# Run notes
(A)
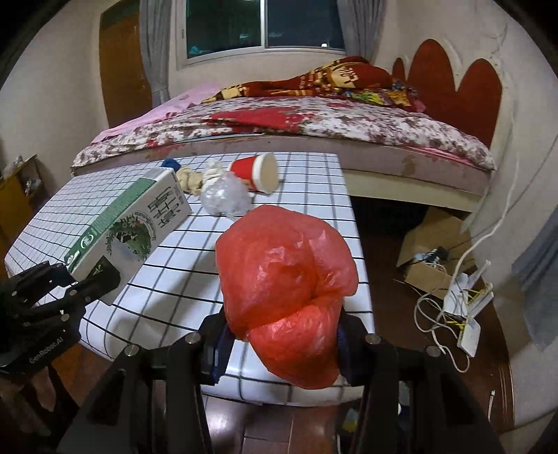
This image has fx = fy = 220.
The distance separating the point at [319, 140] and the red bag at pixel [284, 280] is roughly 579 mm.
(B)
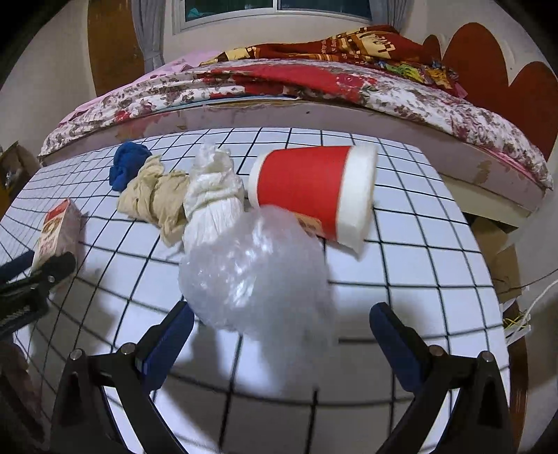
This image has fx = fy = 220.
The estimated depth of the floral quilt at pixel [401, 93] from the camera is 289 mm.
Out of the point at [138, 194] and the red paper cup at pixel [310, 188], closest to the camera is the red paper cup at pixel [310, 188].
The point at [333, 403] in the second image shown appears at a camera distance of 88 mm.
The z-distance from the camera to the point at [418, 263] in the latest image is 143 mm.
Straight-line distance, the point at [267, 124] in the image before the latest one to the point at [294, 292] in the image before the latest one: 598 mm.
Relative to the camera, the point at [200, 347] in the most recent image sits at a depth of 110 mm.
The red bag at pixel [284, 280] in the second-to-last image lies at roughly 87 mm from the camera.
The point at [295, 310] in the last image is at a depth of 91 mm.
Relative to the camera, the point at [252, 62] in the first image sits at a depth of 1458 mm.
